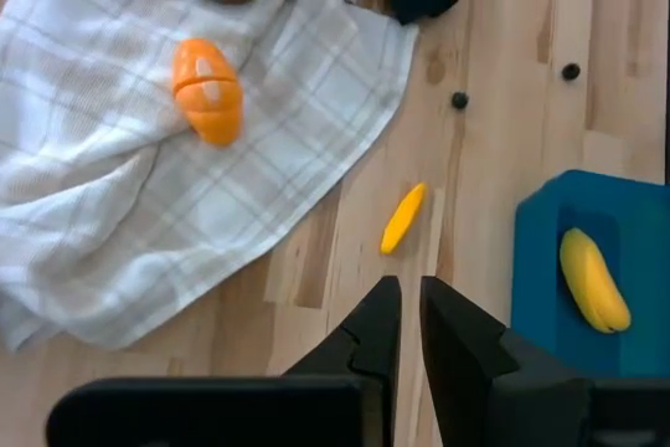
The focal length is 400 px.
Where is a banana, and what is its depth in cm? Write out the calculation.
Location: (588, 278)
Edges: (566, 232), (614, 331)
Size in pixels = √((614 - 566)² + (331 - 232)²) = 110 px
True size ≈ 9.0 cm
Depth = focal length × true size / size in pixels = 400 × 9.0 / 110 = 32.7 cm
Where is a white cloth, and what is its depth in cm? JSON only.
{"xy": [130, 212], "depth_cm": 28.1}
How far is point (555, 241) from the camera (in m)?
0.289
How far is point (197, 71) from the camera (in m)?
0.267
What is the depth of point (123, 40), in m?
0.282
